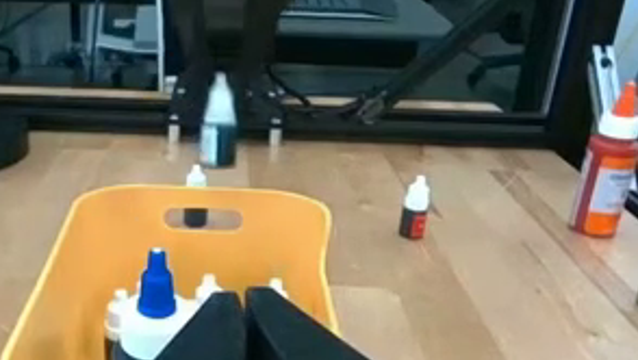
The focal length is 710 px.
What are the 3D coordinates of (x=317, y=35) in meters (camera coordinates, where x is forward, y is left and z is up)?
(1.090, 0.007, 0.218)

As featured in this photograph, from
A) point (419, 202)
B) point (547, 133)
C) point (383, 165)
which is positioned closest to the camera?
point (419, 202)

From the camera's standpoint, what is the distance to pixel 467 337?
45.0 centimetres

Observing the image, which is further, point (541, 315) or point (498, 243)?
point (498, 243)

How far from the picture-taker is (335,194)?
0.646m

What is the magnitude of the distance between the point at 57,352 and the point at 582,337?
0.319 metres

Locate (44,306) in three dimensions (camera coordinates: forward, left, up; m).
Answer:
(0.304, 0.126, -0.058)

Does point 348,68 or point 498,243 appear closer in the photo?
point 498,243

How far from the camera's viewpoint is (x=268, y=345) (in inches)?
3.35

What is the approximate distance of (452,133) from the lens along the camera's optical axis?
810 mm

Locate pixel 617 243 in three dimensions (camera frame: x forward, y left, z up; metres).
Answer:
(0.607, -0.230, -0.051)

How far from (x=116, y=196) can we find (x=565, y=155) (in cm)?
56.6

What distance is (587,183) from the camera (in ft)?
1.983

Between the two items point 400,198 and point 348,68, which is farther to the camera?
point 348,68

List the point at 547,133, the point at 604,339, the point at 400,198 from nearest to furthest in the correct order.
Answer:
1. the point at 604,339
2. the point at 400,198
3. the point at 547,133

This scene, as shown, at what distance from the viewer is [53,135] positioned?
72.2 cm

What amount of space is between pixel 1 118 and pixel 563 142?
59.7 cm

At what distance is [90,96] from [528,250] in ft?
1.602

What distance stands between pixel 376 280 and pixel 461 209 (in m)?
0.168

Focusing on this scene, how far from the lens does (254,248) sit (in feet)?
1.393

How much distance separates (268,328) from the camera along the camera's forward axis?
0.089 meters

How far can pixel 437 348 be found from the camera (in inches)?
17.05

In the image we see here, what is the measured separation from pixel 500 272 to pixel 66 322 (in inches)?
12.77
